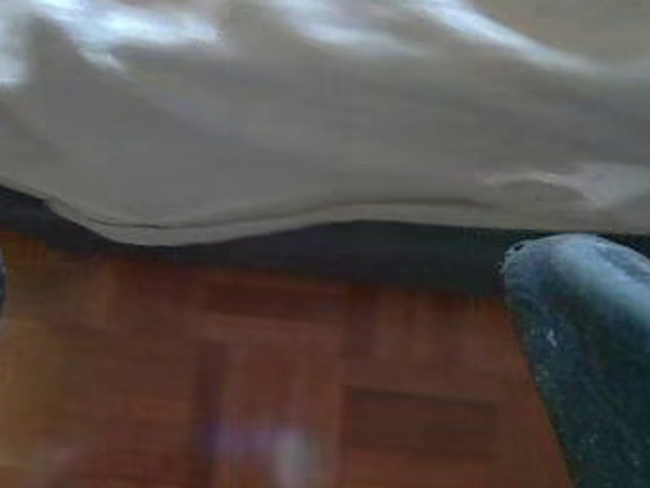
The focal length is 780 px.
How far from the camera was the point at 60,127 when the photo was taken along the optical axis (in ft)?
1.16

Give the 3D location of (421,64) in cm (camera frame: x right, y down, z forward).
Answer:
(3.9, -7.4, 31.9)

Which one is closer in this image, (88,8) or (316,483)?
(88,8)

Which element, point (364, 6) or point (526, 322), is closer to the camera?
point (526, 322)

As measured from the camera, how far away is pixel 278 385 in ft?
2.25

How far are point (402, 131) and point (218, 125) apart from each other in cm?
8.8

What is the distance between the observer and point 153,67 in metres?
0.32

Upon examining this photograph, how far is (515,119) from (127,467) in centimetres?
48.1

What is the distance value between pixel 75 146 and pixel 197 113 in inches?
2.74

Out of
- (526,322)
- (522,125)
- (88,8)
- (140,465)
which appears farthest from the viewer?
(140,465)

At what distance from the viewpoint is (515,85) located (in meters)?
0.33

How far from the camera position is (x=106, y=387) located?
0.68 metres

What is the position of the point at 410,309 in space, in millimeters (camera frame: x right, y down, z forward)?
(74, 59, 700)

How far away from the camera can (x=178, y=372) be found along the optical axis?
0.68 m

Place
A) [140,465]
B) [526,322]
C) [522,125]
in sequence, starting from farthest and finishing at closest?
1. [140,465]
2. [522,125]
3. [526,322]

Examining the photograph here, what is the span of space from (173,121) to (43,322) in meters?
0.39

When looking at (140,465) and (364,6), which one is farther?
(140,465)

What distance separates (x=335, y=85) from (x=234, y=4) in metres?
0.06

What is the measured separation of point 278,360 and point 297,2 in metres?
0.44

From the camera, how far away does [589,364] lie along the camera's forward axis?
3.45 inches

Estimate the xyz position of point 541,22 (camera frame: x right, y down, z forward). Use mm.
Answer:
(82, -85, 302)

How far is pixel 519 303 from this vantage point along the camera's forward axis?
0.344ft

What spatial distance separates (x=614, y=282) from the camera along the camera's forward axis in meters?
0.09
